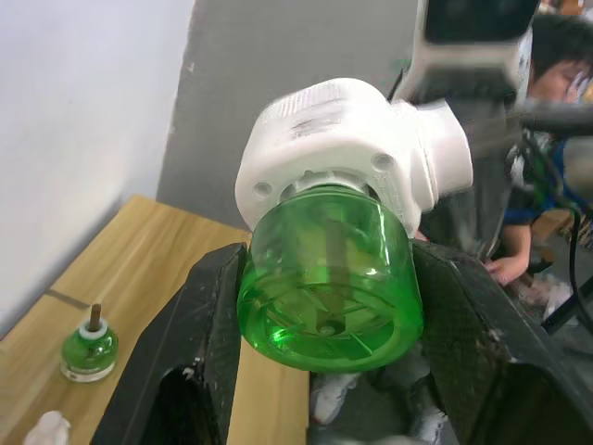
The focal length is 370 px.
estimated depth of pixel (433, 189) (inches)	4.4
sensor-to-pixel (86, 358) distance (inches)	12.4
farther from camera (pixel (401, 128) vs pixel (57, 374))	pixel (57, 374)
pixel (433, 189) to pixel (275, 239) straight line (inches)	2.2
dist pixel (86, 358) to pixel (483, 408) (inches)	13.3
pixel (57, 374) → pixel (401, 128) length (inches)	13.7
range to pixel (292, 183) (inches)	4.0
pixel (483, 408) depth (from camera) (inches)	2.5
